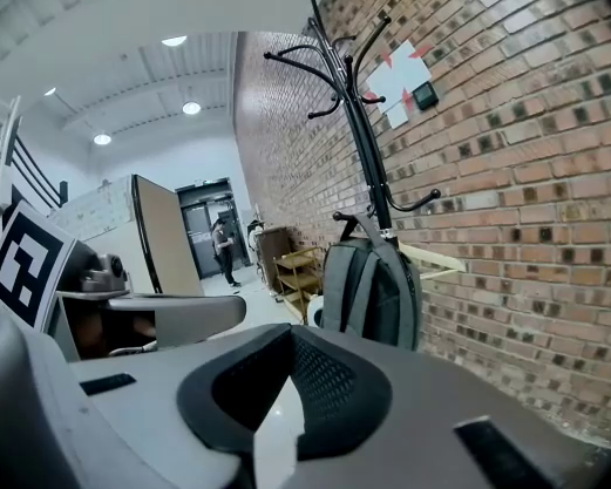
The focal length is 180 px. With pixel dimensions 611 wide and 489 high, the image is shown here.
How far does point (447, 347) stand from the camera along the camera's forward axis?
2.180 feet

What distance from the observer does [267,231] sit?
2.216 metres

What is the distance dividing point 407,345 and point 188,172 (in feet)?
21.176

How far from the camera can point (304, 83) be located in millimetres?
1081

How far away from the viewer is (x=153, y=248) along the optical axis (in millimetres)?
1195

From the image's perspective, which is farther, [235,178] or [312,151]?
[235,178]

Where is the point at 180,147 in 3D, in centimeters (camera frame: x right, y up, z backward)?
(-411.5, 320.0, -460.5)

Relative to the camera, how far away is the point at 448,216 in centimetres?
57.0

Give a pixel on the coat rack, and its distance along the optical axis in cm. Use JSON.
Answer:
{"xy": [358, 134], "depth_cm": 38.9}

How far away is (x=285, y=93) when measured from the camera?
138.9 centimetres

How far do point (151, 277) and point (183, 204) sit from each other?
495.3 cm

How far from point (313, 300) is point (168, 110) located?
274.41 inches

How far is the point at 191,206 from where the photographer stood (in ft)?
16.521

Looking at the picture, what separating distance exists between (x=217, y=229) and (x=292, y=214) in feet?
10.095

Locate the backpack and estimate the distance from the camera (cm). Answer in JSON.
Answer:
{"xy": [371, 285], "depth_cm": 32.4}

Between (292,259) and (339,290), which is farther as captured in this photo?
(292,259)

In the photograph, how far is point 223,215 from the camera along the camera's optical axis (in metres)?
5.371

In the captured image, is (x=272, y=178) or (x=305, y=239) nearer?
(x=305, y=239)

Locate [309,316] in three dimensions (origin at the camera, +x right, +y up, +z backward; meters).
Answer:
(0.031, -0.584, -1.391)
